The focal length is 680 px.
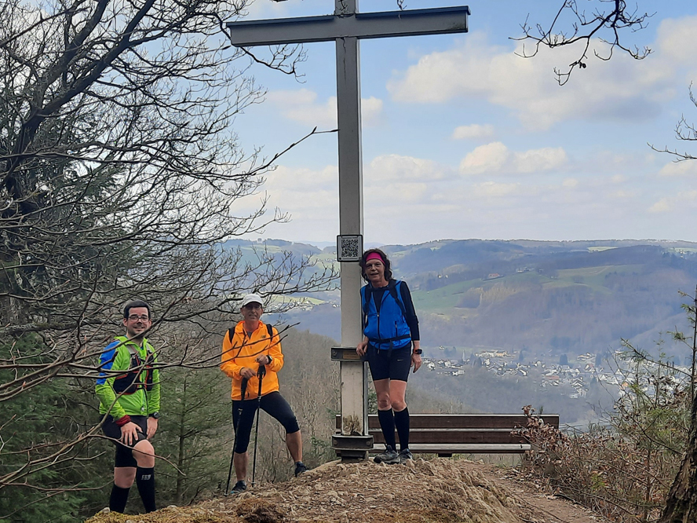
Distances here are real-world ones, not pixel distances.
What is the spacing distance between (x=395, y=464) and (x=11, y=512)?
15.4 ft

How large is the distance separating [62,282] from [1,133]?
1.92 m

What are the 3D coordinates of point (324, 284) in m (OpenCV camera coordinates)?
(-0.29, 0.29, 8.33)

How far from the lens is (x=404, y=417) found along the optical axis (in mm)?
5371

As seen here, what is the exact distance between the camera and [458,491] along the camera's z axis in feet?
14.3

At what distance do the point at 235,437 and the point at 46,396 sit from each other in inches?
143

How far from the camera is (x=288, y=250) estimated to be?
8306 millimetres

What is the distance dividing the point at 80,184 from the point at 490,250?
46.5 ft

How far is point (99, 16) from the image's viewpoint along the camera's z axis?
8.75m

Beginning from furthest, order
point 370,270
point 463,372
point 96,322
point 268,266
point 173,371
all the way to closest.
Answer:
1. point 463,372
2. point 173,371
3. point 268,266
4. point 96,322
5. point 370,270

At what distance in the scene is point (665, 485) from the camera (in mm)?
4646

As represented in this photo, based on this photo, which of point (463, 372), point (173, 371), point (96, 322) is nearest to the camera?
point (96, 322)

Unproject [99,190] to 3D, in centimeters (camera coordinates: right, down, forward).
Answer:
(-315, -90, 860)

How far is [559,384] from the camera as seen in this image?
33.0 ft

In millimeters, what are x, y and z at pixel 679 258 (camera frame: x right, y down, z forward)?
(6615, -55, 13372)

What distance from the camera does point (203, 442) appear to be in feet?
38.0

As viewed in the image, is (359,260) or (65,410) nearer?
(359,260)

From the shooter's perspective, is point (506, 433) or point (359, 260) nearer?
point (359, 260)

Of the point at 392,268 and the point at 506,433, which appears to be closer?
the point at 392,268

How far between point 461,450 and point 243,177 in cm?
417

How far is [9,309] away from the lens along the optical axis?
7.70 metres

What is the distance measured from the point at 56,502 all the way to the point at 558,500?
18.0ft

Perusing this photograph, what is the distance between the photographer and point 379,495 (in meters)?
4.33
